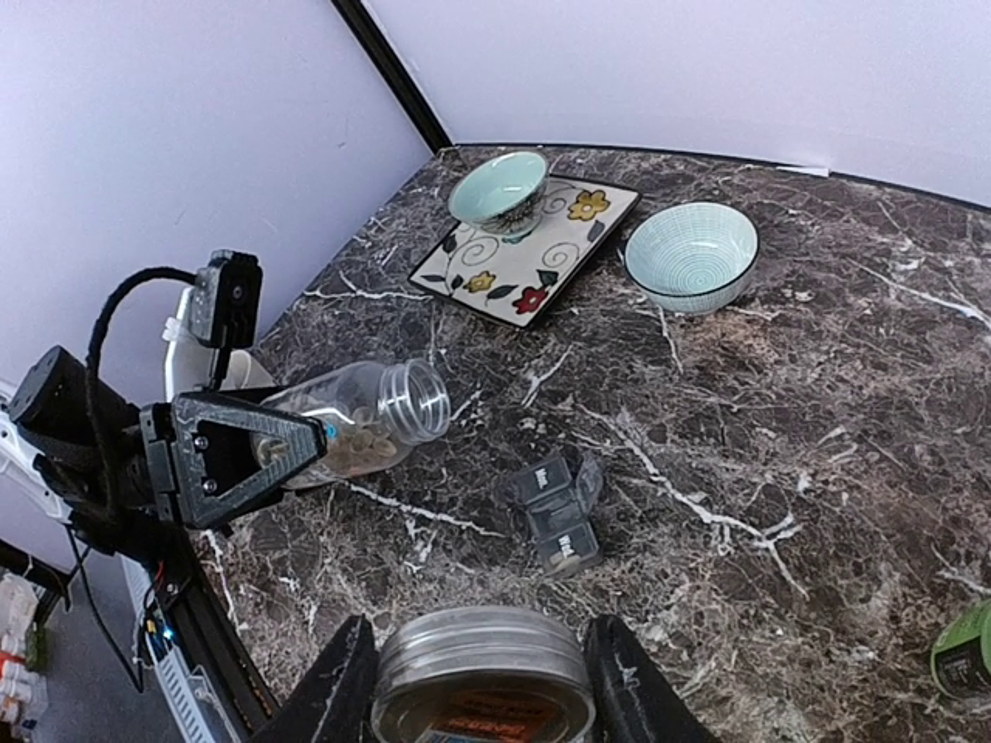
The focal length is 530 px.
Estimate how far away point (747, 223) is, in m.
0.38
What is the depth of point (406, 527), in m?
0.43
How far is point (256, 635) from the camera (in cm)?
42.8
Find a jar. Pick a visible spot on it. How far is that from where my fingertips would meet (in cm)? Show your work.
Where the fingertips would meet: at (482, 641), depth ≈ 9.4 cm
Jar: at (377, 409), depth ≈ 21.9 cm
Forward = object depth − fingertip depth = 21.9 − 9.4 = 12.5 cm
Right of the fingertips ≈ -4.4 cm
Down from the fingertips ≈ -3.6 cm
Total distance = √(forward² + right² + down²) = √(12.5² + (-4.4)² + (-3.6)²) = 13.7 cm
